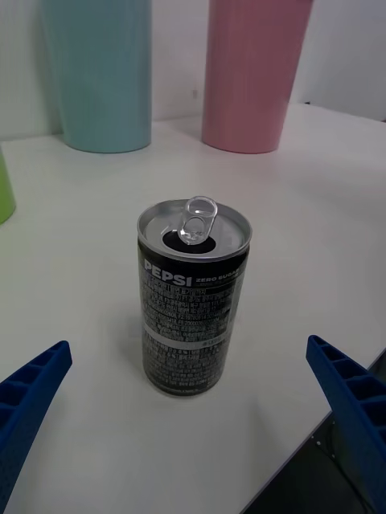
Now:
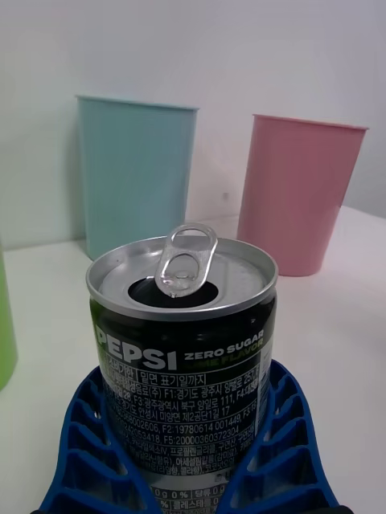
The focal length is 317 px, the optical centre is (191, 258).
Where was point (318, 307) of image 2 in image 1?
[270, 171]
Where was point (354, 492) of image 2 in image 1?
[268, 256]
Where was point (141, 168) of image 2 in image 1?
[103, 43]
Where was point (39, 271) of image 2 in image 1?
[24, 154]
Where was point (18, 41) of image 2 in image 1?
out of view
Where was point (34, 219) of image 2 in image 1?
[12, 110]
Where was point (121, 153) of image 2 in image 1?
[83, 27]
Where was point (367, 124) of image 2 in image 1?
[339, 11]
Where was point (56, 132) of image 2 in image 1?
[19, 14]
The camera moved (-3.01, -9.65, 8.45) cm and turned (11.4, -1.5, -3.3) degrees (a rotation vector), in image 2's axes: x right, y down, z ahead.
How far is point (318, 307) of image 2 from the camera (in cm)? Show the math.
Same point in image 1: (270, 171)
Lens distortion: small
Corrected for the turn = (270, 171) rotated by (-11.4, 1.5, 3.3) degrees = (279, 240)
Parallax in y = 240 − 307 = -67 px
Pixels from centre = 240 − 258 = -18 px
Depth = (focal length × move down − pixels from centre × move ahead) / parallax = (317 × (-9.65) − (-18) × 8.45) / (-67) = (-3059.05 − (-152.1)) / (-67) = -2906.95 / (-67) = 43.4 cm
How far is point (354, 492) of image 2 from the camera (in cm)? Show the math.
Same point in image 1: (268, 256)
Lens distortion: small
Corrected for the turn = (268, 256) rotated by (-11.4, 1.5, 3.3) degrees = (277, 325)
Parallax in y = 325 − 492 = -167 px
Pixels from centre = 325 − 258 = 67 px
Depth = (focal length × move down − pixels from centre × move ahead) / parallax = (317 × (-9.65) − 67 × 8.45) / (-167) = (-3059.05 − 566.15) / (-167) = -3625.2 / (-167) = 21.7 cm
